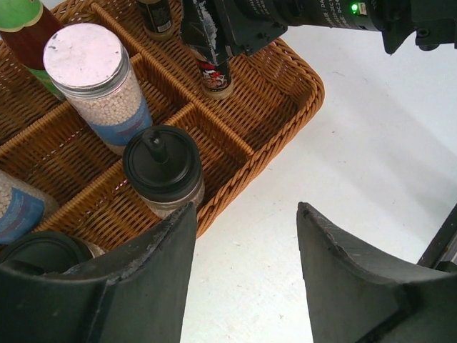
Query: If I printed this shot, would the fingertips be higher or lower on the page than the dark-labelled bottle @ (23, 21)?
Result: lower
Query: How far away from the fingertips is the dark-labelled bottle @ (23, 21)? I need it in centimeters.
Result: 24.5
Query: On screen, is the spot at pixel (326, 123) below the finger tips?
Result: no
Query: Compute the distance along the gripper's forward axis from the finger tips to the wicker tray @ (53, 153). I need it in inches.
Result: 6.1
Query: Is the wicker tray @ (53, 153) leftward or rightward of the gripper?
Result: left
